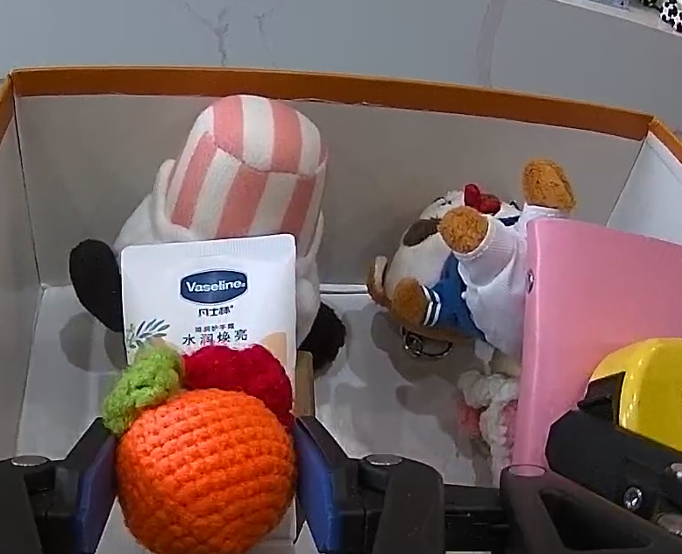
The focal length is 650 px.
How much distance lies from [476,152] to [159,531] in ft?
0.649

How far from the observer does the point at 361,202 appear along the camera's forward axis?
0.873 feet

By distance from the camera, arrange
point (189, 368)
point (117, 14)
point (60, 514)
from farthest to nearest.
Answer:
point (117, 14), point (189, 368), point (60, 514)

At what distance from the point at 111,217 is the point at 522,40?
1.196 metres

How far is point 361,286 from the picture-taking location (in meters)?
0.304

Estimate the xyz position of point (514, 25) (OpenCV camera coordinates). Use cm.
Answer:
(36.3, -49.7, 122.4)

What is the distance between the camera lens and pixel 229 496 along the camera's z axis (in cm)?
11.3

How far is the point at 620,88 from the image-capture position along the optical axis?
4.369ft

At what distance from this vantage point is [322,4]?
1.164 m

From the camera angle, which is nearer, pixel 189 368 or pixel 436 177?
pixel 189 368

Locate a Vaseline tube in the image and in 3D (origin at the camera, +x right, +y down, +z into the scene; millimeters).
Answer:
[207,296], at (-38, 6, 186)

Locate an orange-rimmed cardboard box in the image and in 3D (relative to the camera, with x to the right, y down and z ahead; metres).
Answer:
(294,82), at (-0.015, -0.068, 0.224)

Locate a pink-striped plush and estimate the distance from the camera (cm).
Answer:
(252, 182), 19.3 cm

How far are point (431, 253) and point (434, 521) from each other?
153 millimetres

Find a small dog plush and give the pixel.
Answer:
(460, 253)

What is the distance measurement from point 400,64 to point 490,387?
3.761ft

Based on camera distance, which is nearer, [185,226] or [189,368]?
[189,368]

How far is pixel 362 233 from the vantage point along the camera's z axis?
0.916ft

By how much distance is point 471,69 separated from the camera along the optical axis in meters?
1.289

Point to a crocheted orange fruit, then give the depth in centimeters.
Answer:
[202, 486], 11.2 centimeters

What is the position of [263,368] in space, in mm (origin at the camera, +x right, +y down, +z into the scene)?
(-16, 20, 139)

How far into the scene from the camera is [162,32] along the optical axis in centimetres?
115.0
